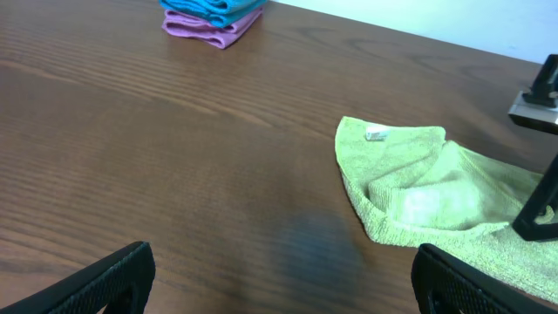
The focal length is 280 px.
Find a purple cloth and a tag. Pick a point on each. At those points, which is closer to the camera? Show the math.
Purple cloth: at (183, 25), depth: about 40.7 cm
Tag: at (377, 131), depth: about 33.5 cm
Depths: 33.5 < 40.7
Closer: tag
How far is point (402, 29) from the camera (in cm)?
56.8
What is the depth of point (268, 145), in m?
0.30
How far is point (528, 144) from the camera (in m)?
0.38
